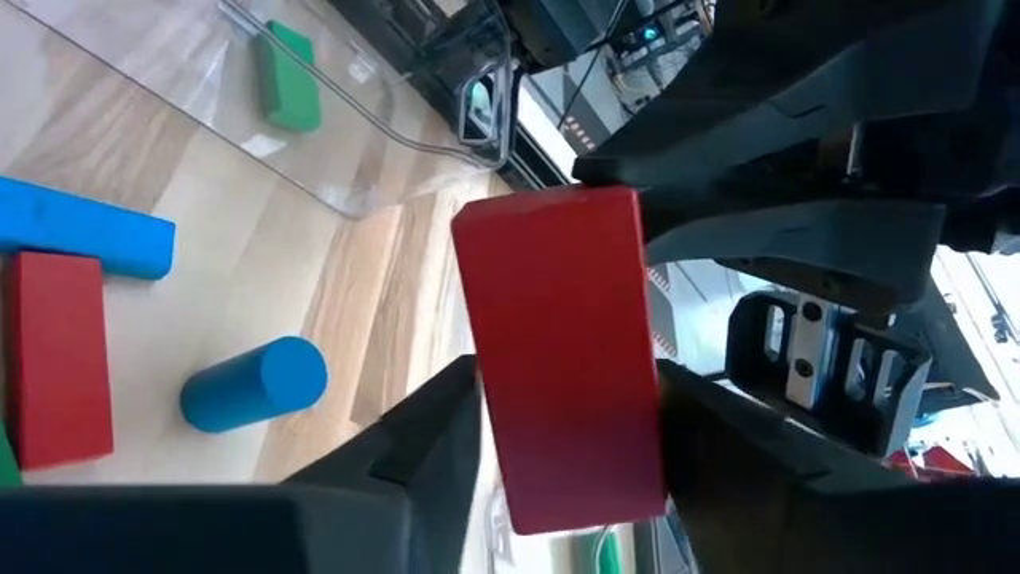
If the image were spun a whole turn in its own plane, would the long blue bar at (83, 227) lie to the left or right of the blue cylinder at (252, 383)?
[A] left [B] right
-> [A]
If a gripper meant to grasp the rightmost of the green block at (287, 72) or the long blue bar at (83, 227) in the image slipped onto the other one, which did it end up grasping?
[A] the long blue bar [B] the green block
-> [A]
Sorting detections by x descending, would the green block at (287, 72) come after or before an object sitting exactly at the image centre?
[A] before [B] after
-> [B]
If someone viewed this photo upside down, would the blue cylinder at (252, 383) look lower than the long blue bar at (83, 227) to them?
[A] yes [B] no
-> [B]
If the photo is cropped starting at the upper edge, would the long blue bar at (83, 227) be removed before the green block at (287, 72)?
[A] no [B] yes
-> [A]
